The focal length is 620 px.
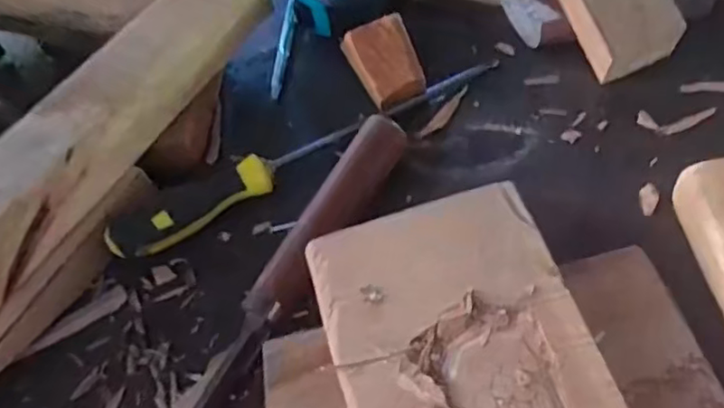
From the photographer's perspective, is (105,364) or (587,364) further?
(105,364)

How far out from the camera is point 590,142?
1.319 ft

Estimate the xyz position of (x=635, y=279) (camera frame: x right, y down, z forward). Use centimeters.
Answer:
(14.7, 4.0, 31.3)

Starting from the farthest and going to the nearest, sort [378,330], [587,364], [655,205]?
[655,205] → [378,330] → [587,364]

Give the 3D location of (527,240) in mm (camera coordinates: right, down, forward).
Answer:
(87, 19, 315)

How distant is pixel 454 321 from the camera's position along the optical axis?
299 millimetres

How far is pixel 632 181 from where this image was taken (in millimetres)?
377

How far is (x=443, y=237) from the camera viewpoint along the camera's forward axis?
32.9 cm

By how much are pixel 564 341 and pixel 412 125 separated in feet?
0.667

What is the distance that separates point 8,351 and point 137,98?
163 millimetres

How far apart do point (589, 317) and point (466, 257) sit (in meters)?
0.071

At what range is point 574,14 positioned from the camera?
1.426ft

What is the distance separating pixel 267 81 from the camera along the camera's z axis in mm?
498

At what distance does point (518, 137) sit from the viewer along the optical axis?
16.47 inches

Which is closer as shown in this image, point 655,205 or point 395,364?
point 395,364

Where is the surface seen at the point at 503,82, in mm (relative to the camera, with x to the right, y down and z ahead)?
(107, -91, 451)

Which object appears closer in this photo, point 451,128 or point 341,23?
point 451,128

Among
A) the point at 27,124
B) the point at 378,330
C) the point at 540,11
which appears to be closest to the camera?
the point at 378,330

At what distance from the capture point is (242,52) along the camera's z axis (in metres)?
0.519

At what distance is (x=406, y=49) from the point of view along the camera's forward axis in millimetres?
435

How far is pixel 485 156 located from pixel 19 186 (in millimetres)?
276

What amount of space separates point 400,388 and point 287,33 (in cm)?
32.8

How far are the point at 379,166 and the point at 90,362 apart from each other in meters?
0.202
